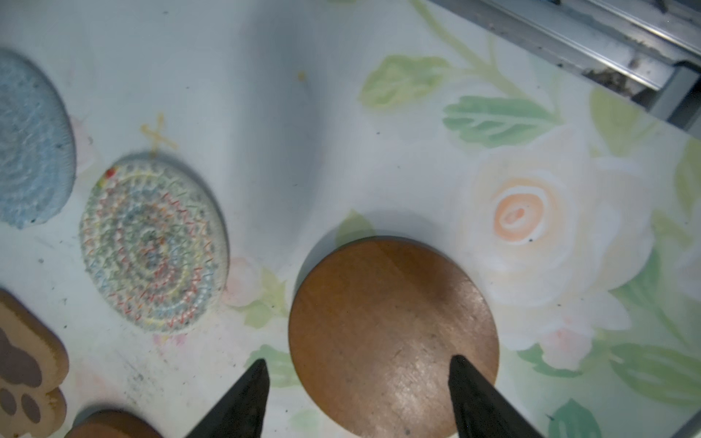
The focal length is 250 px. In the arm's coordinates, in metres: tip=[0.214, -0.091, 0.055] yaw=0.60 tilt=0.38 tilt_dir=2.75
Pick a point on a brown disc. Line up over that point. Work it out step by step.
Brown disc: at (390, 311)
Where the gripper would land: (368, 321)
Error right in the picture: about 0.011 m
Error up in the picture: about 0.006 m
Picture right, in the arm's axes = (cos(yaw), sin(yaw)) = (cos(0.60), sin(0.60)) = (0.825, 0.565)
Picture up, in the arm's axes = (-sin(yaw), cos(yaw)) = (-0.565, 0.825)
Move = error right * picture right + error up * picture up = 0.011 * (0.825, 0.565) + 0.006 * (-0.565, 0.825) = (0.006, 0.011) m
Target = tip + move = (0.214, -0.091) + (0.006, 0.011) = (0.220, -0.080) m
Length of the move = sqrt(0.006^2 + 0.011^2) = 0.013 m
Already lined up (within 0.02 m)? 0.013 < 0.02, so yes
